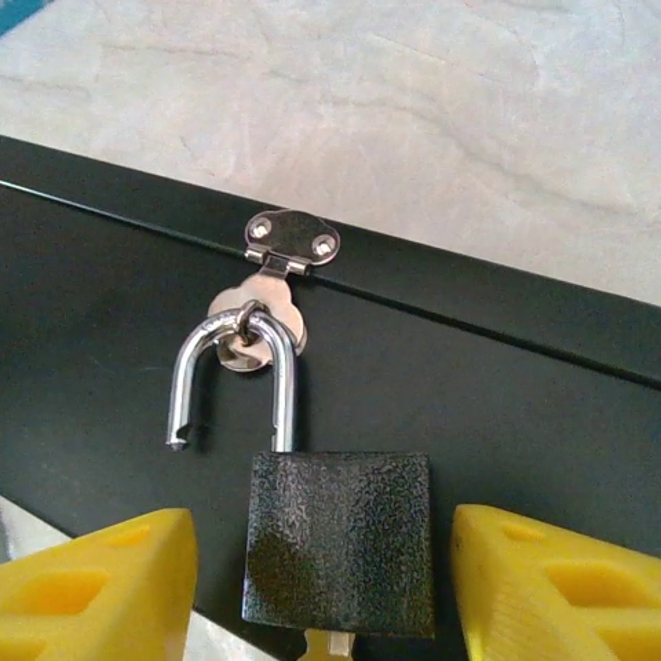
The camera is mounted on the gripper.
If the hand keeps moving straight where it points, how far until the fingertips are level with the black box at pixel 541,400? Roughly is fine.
2 centimeters
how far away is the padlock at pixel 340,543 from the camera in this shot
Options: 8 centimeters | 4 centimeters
8 centimeters
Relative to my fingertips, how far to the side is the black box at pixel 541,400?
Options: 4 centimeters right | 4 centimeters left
4 centimeters right
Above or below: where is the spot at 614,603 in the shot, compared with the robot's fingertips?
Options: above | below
below
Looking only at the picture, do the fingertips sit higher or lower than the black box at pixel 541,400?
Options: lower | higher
lower
